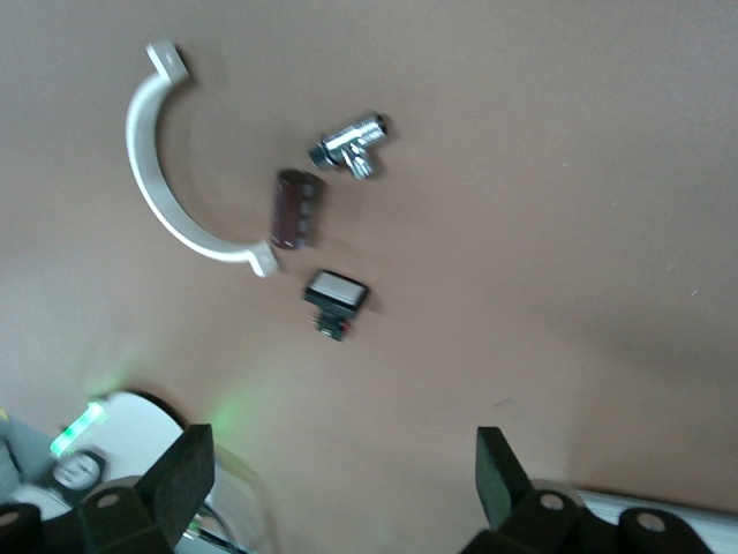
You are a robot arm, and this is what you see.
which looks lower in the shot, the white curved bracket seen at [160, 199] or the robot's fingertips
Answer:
the robot's fingertips
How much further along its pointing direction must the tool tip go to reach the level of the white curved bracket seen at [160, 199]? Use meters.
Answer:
0.257
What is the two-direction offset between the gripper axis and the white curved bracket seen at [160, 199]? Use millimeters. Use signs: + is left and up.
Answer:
(186, 117)
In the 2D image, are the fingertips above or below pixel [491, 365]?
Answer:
below
